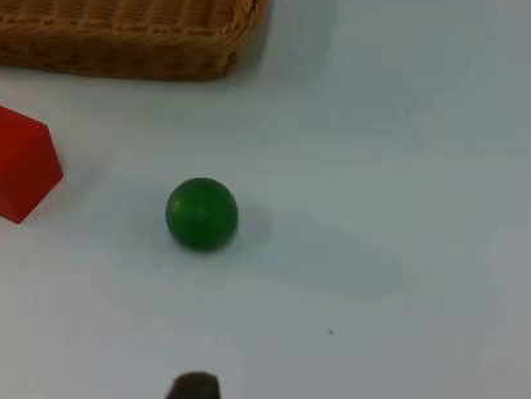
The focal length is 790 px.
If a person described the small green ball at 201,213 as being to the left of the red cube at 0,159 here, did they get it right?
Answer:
No.
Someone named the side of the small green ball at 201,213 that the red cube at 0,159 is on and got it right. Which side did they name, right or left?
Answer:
Left.
